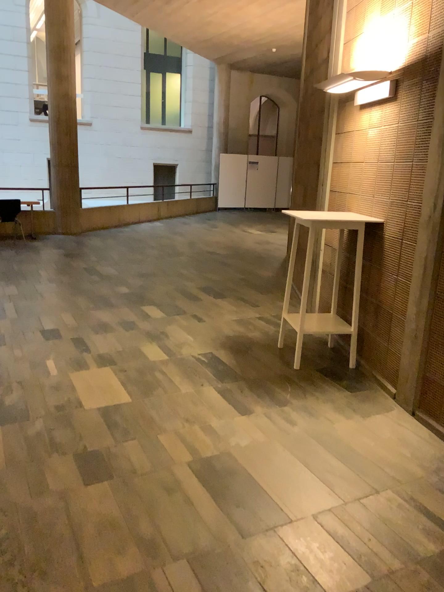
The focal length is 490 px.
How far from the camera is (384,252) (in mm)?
3539

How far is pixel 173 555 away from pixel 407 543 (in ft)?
3.22

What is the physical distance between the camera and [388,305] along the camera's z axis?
3467 millimetres

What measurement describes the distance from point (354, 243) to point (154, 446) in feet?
7.35

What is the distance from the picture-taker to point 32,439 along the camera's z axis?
8.87 ft

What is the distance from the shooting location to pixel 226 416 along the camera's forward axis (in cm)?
306

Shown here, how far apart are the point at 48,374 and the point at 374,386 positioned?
92.5 inches

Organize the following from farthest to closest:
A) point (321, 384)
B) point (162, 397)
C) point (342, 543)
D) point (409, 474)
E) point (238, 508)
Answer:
point (321, 384), point (162, 397), point (409, 474), point (238, 508), point (342, 543)

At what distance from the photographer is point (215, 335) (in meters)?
4.49

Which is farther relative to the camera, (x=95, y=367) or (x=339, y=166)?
(x=339, y=166)

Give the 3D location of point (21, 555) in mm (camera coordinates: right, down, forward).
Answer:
(-788, 1016, 1920)

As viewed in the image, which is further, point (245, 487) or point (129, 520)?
point (245, 487)

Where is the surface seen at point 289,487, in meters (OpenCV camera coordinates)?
(0.32, 0.94, 2.40)

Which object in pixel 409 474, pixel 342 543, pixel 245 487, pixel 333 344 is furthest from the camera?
pixel 333 344

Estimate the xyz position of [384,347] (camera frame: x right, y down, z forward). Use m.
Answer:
(1.16, 0.38, 3.56)

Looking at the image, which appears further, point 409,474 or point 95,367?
point 95,367

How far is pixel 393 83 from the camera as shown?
3363mm

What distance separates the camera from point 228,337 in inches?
175

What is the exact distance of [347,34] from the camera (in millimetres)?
4199

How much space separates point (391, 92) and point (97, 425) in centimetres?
291

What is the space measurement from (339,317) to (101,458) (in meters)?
2.34

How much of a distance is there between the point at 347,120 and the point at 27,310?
3485mm

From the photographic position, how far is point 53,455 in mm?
2562
